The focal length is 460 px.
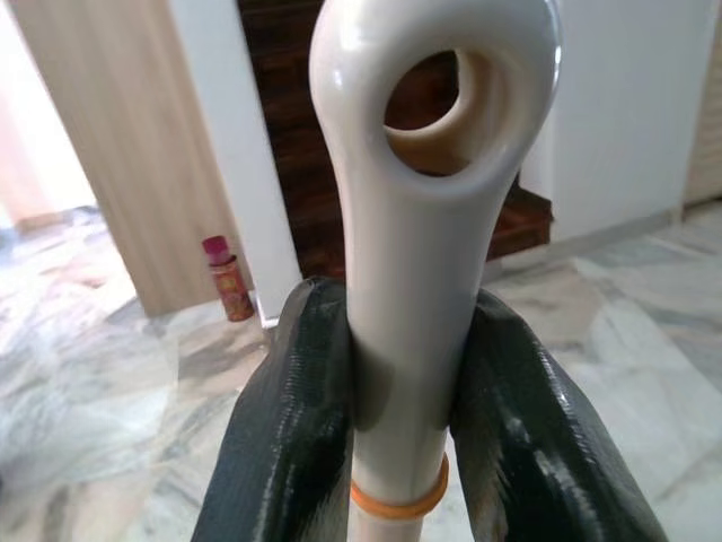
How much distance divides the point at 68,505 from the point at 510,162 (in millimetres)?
1230

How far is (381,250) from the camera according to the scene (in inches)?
2.51

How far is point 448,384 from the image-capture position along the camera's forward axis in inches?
3.00

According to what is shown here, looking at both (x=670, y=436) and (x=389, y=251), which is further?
(x=670, y=436)

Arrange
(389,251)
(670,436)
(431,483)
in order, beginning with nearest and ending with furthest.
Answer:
(389,251) → (431,483) → (670,436)

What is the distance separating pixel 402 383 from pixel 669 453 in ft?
3.468

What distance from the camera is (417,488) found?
0.097m

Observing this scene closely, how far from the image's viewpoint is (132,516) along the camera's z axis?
926mm

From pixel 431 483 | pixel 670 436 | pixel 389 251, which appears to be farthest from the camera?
pixel 670 436

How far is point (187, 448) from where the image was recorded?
1060 mm

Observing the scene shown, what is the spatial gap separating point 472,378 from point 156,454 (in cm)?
118.6

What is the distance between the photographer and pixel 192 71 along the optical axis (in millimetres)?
1010

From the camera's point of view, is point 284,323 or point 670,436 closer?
point 284,323

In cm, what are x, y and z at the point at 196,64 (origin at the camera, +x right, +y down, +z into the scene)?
(-37.3, -44.8, 100.7)

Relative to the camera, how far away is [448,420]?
0.082 meters

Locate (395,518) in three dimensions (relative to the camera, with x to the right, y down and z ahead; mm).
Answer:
(6, 53, 96)

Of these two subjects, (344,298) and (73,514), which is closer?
(344,298)

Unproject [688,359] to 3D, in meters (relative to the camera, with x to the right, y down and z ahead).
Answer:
(0.758, 0.213, 1.078)

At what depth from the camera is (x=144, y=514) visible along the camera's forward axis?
0.928 metres

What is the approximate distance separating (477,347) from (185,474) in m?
1.104

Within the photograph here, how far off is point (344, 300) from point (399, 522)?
0.055 meters

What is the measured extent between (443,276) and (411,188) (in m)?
0.014

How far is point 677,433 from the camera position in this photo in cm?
92.3
